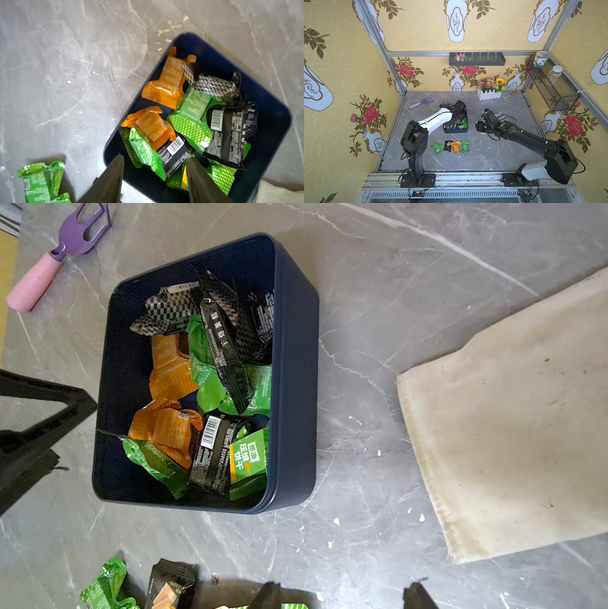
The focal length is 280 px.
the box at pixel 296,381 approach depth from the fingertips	0.141m
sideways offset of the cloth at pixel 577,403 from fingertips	Right: 0.141m
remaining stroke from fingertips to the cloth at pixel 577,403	0.096m
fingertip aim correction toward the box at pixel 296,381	Left: 0.031m; up: 0.030m
